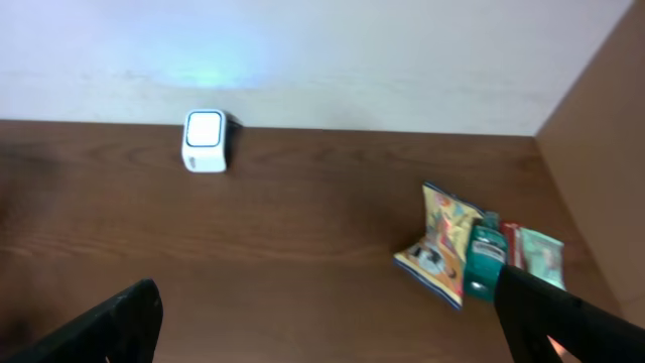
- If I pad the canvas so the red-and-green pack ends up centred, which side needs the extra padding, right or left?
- right
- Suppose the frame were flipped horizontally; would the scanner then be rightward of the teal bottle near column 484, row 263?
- yes
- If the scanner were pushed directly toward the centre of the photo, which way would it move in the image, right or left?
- right
